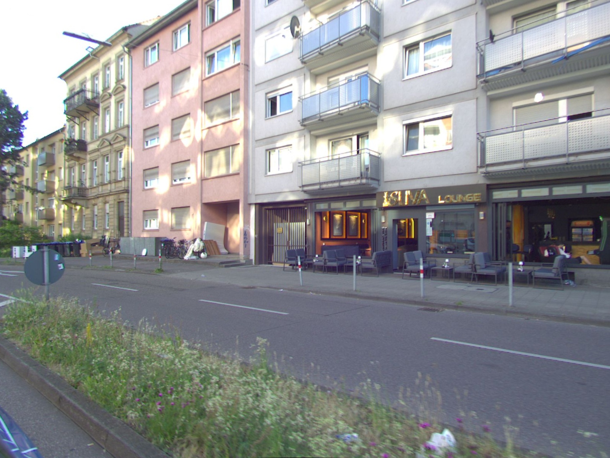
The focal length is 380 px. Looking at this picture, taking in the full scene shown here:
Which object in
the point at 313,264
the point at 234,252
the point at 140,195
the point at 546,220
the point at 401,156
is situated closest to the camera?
the point at 401,156

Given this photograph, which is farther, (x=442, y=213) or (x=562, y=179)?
(x=442, y=213)

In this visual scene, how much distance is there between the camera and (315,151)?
1771 cm

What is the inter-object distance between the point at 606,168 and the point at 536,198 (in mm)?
1858

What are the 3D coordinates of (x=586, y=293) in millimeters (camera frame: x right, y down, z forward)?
(7136, 1586, 9728)

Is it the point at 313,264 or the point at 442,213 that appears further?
the point at 313,264

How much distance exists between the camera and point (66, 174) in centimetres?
3688

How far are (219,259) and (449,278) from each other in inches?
493

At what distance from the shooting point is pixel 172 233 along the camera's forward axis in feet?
81.1

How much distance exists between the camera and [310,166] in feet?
55.7

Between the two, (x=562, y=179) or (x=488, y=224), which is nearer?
(x=562, y=179)

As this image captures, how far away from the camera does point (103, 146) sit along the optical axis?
3105cm

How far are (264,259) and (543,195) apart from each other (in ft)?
41.7

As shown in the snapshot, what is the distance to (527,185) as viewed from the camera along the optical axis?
473 inches

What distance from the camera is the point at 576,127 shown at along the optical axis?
10256mm

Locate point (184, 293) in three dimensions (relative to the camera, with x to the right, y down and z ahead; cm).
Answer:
(-352, 183, 1111)

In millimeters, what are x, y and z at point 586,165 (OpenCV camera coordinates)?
(7850, -1709, 10698)

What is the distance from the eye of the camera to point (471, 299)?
9.19 m

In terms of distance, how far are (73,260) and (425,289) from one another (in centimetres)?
2551

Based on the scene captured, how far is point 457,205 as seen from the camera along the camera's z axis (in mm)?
13483

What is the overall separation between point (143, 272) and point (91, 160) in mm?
20759

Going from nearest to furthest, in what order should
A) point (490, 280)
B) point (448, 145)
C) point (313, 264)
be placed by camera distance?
1. point (490, 280)
2. point (448, 145)
3. point (313, 264)

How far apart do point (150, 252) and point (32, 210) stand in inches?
1137
